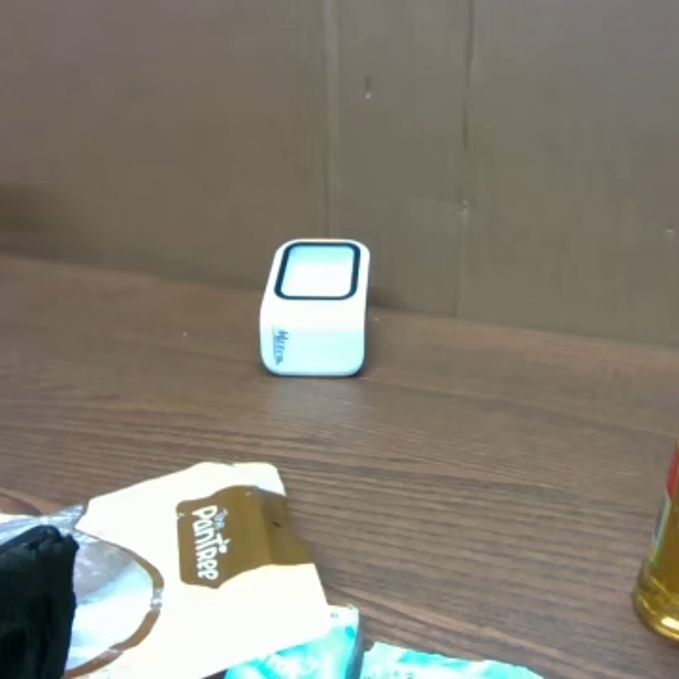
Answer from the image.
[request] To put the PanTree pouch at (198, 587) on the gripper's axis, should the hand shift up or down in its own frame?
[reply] Down.
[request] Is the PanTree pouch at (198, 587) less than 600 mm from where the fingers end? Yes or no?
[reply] Yes.
